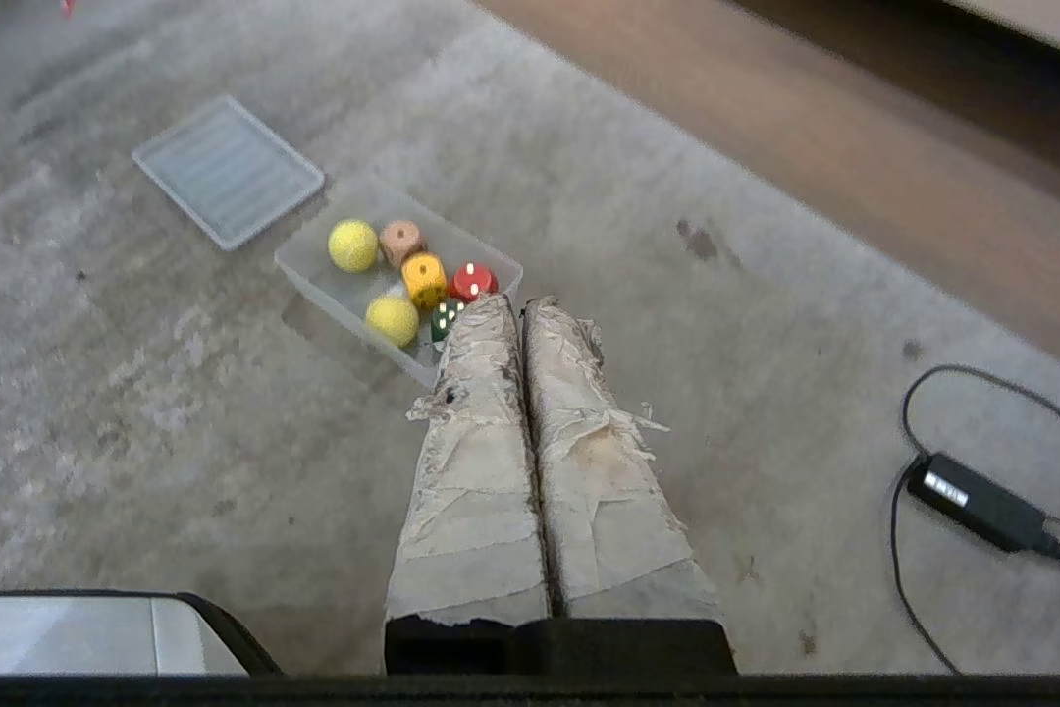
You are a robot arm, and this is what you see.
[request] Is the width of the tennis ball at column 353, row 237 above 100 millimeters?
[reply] No.
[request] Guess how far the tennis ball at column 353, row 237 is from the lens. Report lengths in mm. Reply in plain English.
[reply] Its depth is about 799 millimeters.
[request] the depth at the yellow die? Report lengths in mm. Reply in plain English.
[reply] Estimated at 779 millimeters.
